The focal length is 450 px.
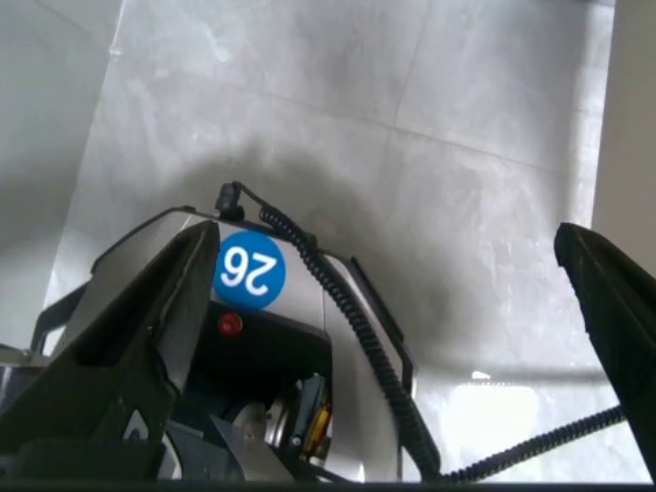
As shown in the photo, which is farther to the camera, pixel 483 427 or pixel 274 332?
pixel 483 427

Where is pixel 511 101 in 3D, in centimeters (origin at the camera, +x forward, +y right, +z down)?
(72.0, 30.4, -23.8)

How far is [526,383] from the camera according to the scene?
0.724 meters

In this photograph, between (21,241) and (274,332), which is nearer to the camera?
(274,332)

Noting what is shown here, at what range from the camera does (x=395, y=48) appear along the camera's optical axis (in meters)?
0.764

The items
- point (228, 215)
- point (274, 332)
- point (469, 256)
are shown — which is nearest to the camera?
point (228, 215)

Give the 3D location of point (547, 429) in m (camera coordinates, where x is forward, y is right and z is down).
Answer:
(0.719, 0.364, 0.306)

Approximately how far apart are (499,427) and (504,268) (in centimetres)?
26.8

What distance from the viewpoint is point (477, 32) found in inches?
28.82

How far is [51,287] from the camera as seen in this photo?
3.036ft

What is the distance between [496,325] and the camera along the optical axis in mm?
732

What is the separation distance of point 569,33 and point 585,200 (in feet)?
0.894

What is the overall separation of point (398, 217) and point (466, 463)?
438 millimetres

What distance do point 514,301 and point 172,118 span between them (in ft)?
2.292

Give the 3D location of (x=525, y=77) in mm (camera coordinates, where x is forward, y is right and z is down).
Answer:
(715, 325, -278)

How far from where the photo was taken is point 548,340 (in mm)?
713

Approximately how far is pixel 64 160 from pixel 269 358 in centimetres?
61.1

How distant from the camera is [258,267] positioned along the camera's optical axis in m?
0.414

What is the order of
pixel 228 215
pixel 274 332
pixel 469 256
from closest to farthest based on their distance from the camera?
pixel 228 215
pixel 274 332
pixel 469 256

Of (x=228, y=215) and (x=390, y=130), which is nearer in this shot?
(x=228, y=215)

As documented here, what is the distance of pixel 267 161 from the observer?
32.14 inches

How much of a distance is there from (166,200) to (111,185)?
0.401ft

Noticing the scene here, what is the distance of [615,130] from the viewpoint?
568mm
